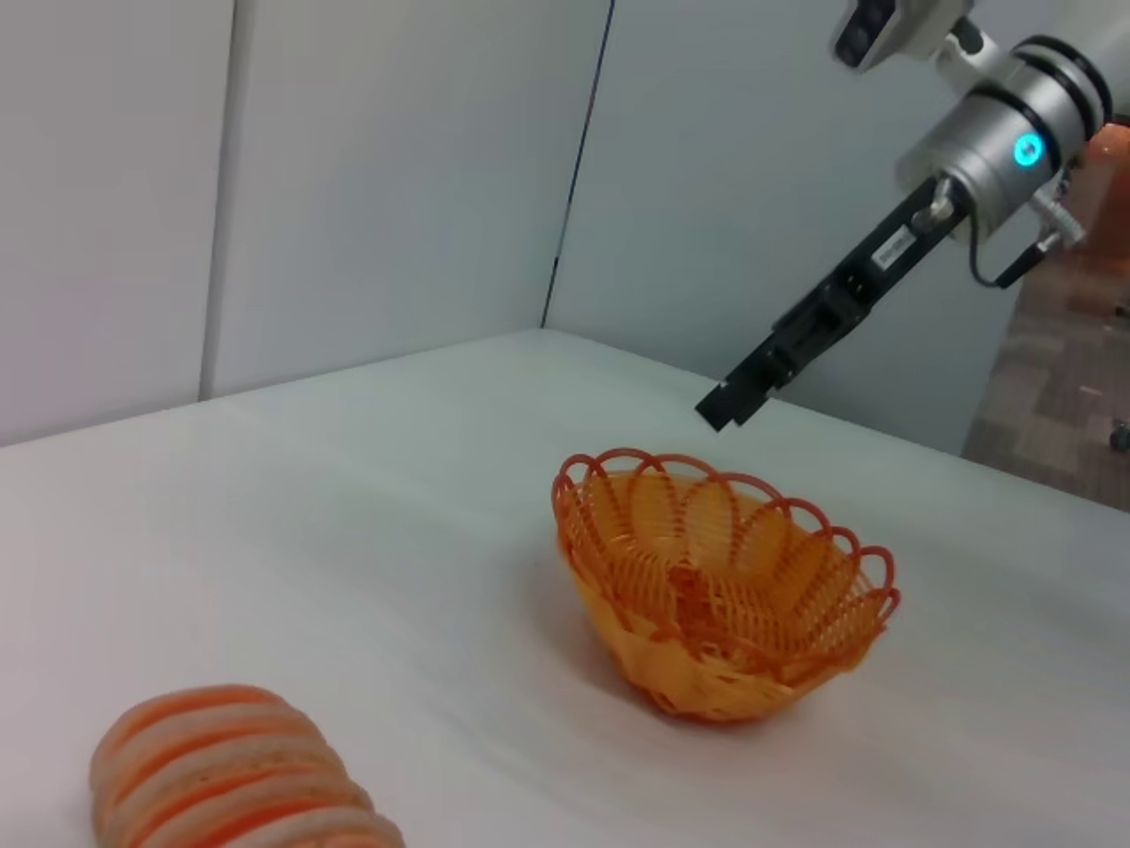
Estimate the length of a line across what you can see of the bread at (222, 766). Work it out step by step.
Real size ≈ 6.3 cm
Opposite edges: (90, 766), (345, 766)
Apparent size = 345 - 90 = 255 px
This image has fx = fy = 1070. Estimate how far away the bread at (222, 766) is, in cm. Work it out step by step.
Depth = focal length * real size / apparent size = 1070 * 6.3 / 255 = 26.4 cm
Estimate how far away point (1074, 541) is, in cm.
67.5
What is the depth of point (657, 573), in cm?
44.7
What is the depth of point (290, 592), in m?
0.41
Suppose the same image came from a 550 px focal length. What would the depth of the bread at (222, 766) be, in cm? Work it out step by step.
Depth = focal length * real size / apparent size = 550 * 6.3 / 255 = 13.6 cm
